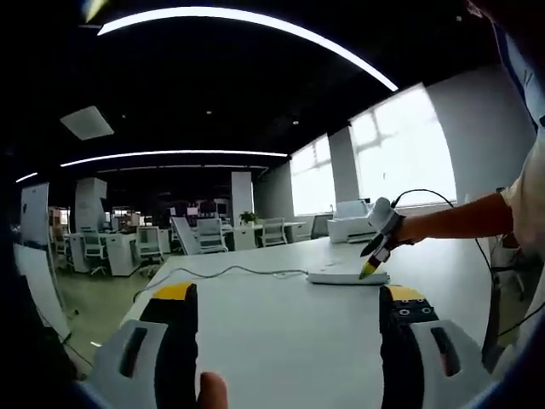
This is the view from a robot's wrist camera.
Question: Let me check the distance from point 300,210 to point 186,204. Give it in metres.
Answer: 3.63

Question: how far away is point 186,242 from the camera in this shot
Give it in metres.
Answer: 1.24

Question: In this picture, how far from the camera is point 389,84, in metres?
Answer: 1.75

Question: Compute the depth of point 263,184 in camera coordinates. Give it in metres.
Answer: 6.80

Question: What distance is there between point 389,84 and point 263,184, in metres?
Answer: 5.61

